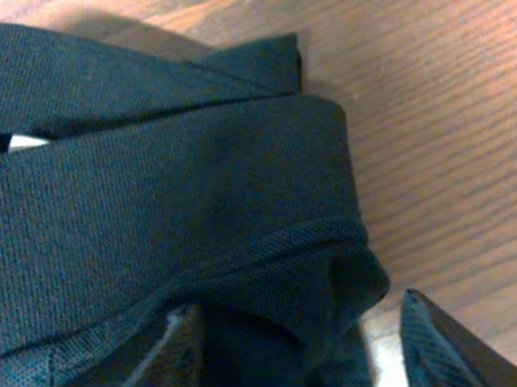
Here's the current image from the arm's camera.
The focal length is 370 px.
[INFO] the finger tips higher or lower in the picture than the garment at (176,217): lower
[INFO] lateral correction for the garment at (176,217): 1.6 inches left
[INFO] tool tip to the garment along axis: 1.3 inches
